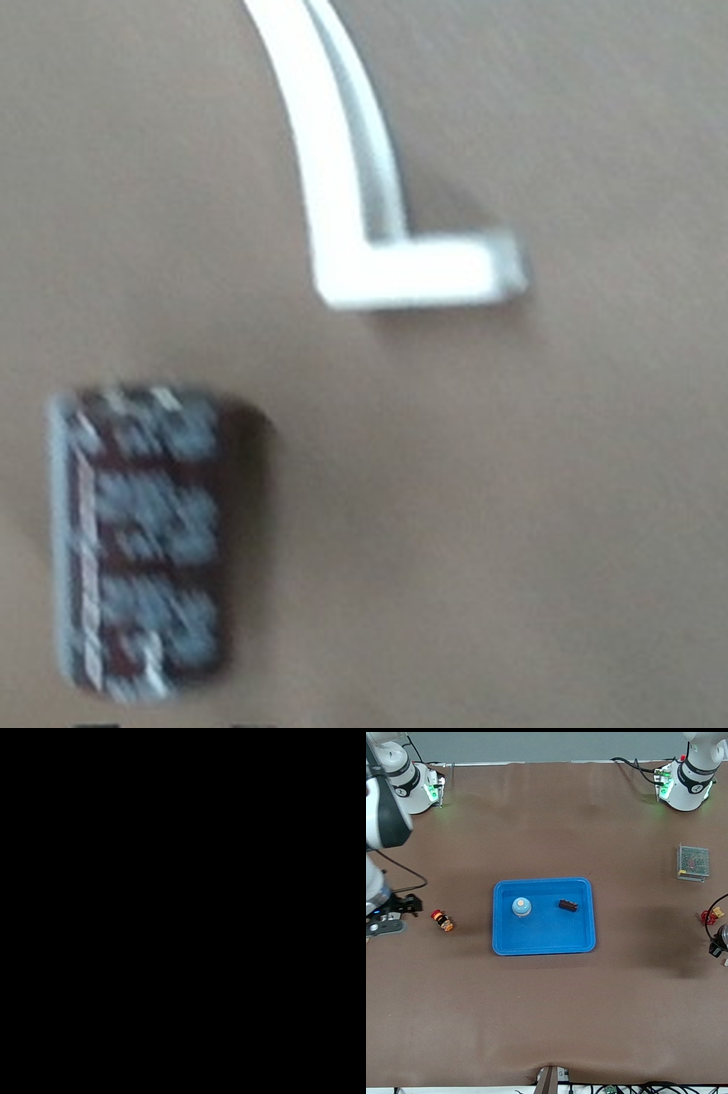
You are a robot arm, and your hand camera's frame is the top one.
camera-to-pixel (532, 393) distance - 0.19 m
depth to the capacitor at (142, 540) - 0.18 m
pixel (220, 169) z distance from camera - 0.19 m
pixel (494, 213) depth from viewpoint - 0.18 m
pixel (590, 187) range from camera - 0.18 m
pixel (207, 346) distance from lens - 0.19 m
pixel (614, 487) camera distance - 0.19 m
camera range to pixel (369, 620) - 0.19 m
